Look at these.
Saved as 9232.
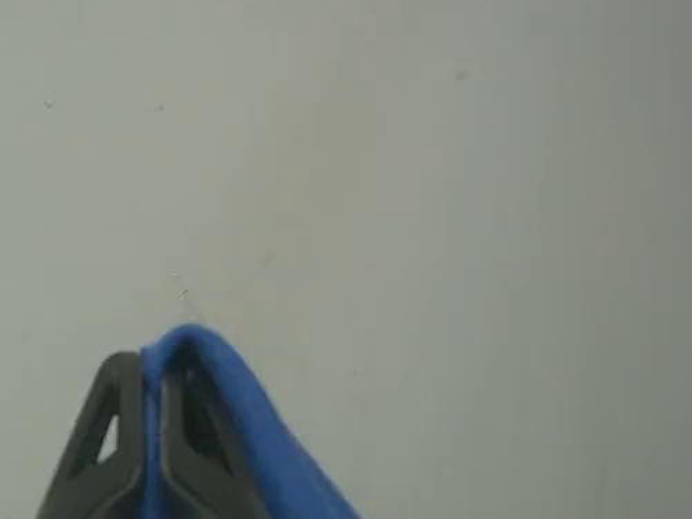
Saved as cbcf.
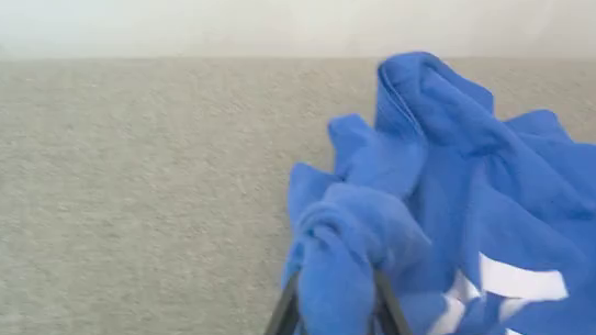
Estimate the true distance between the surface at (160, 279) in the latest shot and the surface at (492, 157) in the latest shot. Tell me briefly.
Around 18.2 centimetres, point to point.

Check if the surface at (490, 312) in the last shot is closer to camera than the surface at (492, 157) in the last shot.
Yes.

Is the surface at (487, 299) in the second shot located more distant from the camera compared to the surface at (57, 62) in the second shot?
No.

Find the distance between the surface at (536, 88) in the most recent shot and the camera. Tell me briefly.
It's 42.9 centimetres away.

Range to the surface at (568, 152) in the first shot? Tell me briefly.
That's 53.0 centimetres.

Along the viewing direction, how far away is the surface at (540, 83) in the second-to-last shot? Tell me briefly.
Maybe 52.1 centimetres.

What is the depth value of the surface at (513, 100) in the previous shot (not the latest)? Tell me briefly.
51.4 centimetres from the camera.

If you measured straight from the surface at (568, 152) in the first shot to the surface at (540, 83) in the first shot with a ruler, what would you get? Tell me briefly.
Somewhere around 5.2 centimetres.

